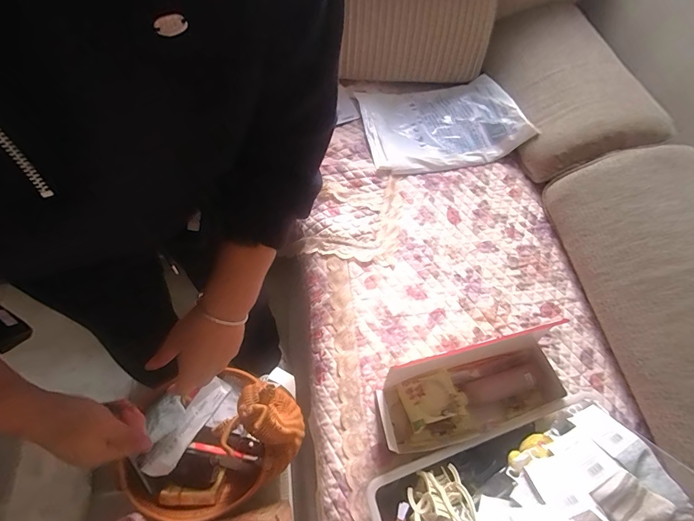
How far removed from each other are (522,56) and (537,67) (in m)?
0.08

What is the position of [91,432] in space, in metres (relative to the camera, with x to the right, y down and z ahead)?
(-0.265, 0.178, 0.361)

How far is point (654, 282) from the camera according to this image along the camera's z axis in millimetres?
799

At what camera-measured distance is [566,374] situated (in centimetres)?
82.5

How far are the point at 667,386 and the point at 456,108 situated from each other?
982 mm

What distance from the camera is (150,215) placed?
0.47 m

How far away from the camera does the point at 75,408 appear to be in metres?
0.36

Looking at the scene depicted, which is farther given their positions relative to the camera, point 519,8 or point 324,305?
point 519,8

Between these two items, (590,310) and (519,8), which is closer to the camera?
(590,310)

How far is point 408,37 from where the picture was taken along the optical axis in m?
1.24

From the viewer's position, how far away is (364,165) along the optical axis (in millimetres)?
1091

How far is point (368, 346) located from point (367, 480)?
26.8 centimetres

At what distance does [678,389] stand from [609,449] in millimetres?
247

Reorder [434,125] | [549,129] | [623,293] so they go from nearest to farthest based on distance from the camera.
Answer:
[623,293], [549,129], [434,125]

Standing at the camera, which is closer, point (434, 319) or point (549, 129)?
point (434, 319)

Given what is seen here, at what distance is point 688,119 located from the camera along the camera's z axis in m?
1.31

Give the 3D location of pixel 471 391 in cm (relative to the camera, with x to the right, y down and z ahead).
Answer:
(27.1, 28.5, 76.0)

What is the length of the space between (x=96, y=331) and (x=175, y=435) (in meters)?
0.29

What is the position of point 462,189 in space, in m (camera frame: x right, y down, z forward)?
(0.363, -0.225, 1.097)

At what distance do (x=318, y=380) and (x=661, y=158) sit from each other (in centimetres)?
103.1

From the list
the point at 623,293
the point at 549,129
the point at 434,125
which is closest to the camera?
the point at 623,293

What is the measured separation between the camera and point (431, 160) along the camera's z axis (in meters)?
1.12

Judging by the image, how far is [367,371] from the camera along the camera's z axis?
2.608ft
